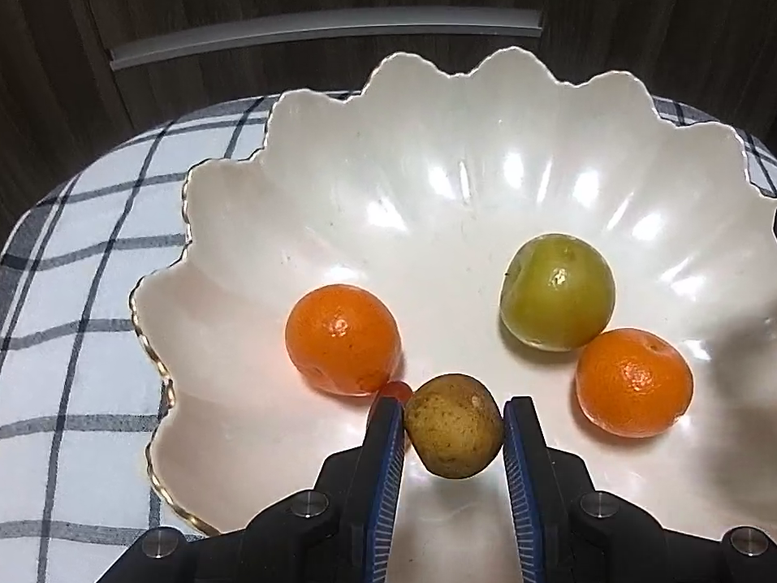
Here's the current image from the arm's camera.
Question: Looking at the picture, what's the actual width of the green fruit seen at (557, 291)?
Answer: 0.044 metres

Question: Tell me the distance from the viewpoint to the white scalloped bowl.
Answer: About 0.259 metres from the camera.

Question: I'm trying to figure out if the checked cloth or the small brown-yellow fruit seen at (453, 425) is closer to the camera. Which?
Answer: The small brown-yellow fruit.

